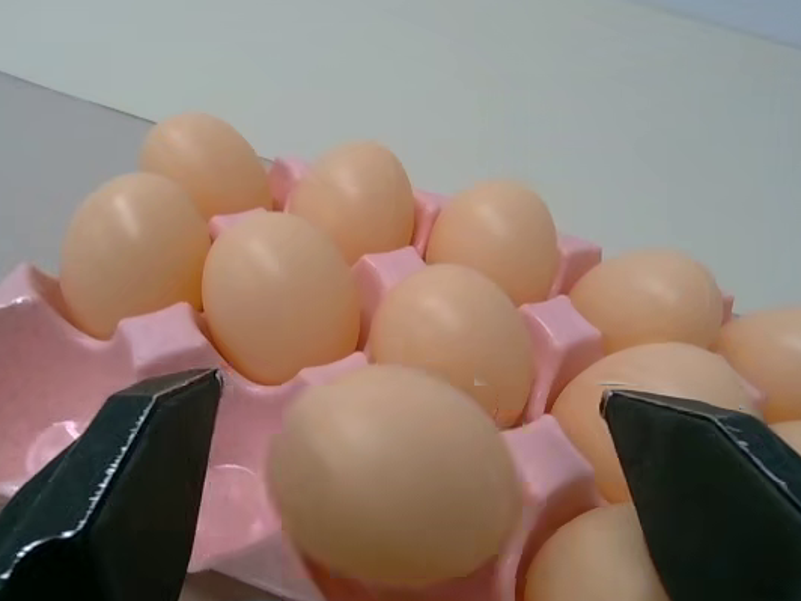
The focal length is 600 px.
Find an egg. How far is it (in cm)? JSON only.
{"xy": [396, 488], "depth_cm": 10.3}
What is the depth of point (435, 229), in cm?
18.1
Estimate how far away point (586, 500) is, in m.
0.13
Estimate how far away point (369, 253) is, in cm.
18.2
